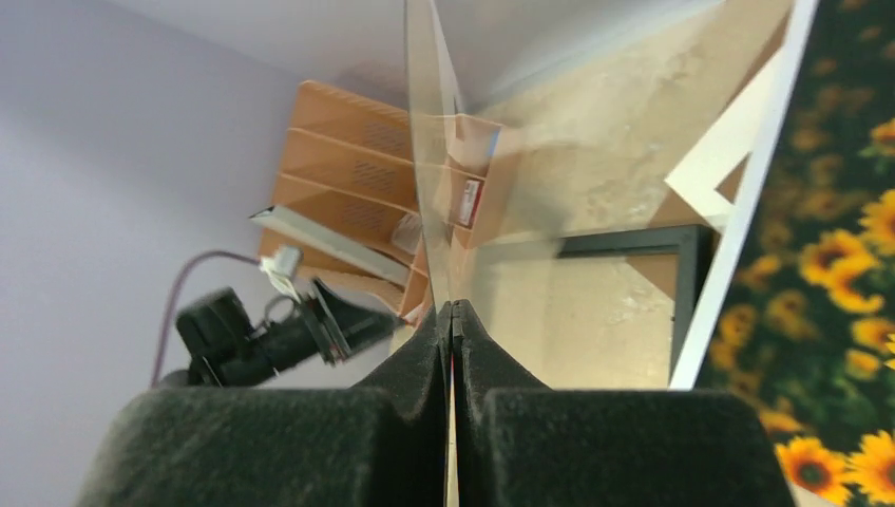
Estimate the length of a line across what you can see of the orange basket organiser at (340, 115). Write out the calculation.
Actual size ≈ 8.5 cm
Opposite edges: (350, 143), (363, 97)
Size in the image = √((363 - 350)² + (143 - 97)²) = 48 px
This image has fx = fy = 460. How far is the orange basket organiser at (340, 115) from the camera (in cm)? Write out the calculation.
Distance from the camera = focal length × actual size / size in the image = 460 × 8.5 / 48 = 81.5 cm
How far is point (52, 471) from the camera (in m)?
0.701
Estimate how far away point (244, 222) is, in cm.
83.3
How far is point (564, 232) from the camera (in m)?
0.582
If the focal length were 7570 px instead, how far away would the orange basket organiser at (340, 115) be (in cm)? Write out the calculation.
Distance from the camera = focal length × actual size / size in the image = 7570 × 8.5 / 48 = 1340.5 cm
